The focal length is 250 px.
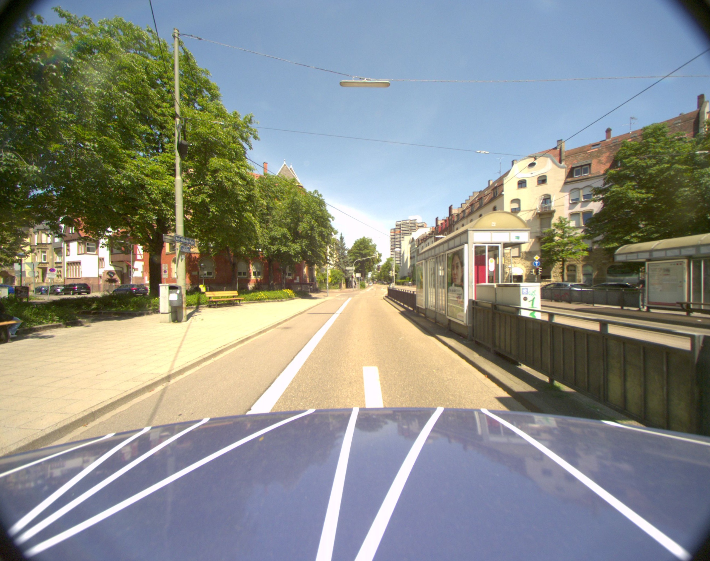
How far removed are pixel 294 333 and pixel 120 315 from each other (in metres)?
7.77

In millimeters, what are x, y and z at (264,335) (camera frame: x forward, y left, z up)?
(7881, 2903, -1648)

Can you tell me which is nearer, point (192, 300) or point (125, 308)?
point (125, 308)

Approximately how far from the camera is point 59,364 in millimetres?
4696

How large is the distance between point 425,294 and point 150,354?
326 inches

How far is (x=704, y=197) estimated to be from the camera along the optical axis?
1559 cm

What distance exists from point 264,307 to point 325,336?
28.5 feet

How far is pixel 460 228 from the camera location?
2228 inches

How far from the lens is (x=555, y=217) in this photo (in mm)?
35379

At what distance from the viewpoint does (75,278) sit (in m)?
42.0

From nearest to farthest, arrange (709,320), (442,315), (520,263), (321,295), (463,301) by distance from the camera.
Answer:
1. (463,301)
2. (442,315)
3. (709,320)
4. (321,295)
5. (520,263)

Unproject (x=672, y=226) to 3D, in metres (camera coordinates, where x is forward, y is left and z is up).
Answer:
(17.39, -22.06, 3.98)

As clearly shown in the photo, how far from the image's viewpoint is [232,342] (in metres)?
6.69

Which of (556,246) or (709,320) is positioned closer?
(709,320)

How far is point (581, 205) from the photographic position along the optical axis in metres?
33.6

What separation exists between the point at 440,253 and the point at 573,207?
39133 millimetres

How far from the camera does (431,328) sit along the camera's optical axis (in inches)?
321

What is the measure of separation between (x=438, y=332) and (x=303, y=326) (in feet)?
16.4

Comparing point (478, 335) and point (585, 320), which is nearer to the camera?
point (478, 335)

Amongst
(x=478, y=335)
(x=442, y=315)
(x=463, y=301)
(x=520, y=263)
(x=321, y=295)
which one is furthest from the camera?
(x=520, y=263)

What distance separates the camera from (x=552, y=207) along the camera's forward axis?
35515mm

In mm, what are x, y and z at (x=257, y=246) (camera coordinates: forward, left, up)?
(19673, 7766, 2929)

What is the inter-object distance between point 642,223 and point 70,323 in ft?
107
